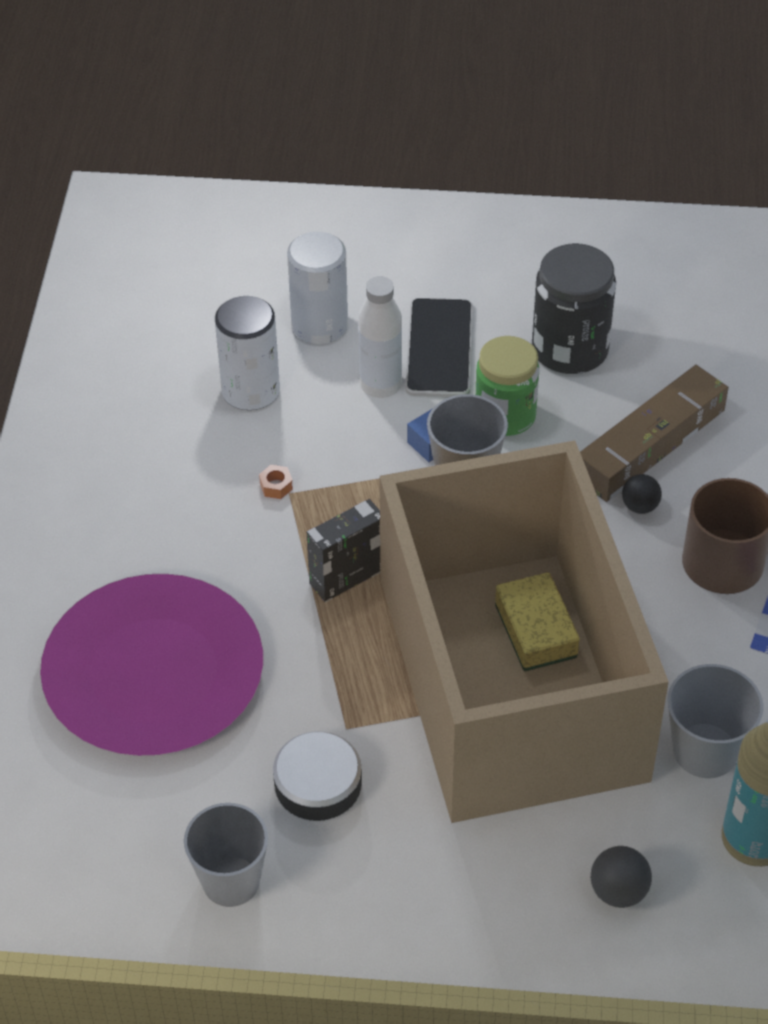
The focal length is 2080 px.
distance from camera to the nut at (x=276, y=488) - 2.2 meters.
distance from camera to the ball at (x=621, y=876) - 1.9 meters.
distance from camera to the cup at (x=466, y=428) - 2.2 meters.
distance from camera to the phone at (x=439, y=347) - 2.4 meters.
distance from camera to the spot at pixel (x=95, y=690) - 2.1 meters.
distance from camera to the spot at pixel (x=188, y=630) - 2.1 meters.
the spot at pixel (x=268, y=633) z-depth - 2.1 meters.
